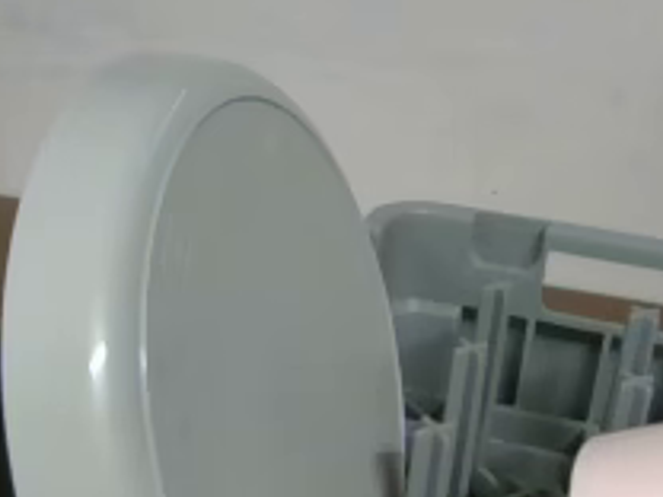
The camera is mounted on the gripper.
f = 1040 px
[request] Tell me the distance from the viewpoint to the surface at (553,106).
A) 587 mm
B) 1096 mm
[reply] A
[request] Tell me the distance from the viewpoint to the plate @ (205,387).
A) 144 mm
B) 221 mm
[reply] B
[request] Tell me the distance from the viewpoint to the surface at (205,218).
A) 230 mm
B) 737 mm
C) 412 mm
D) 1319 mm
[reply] A
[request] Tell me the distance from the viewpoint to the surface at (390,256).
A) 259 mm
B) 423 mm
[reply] B
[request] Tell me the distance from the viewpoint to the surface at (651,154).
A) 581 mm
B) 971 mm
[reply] A
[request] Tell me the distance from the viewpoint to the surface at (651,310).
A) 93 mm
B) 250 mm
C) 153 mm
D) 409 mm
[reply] D
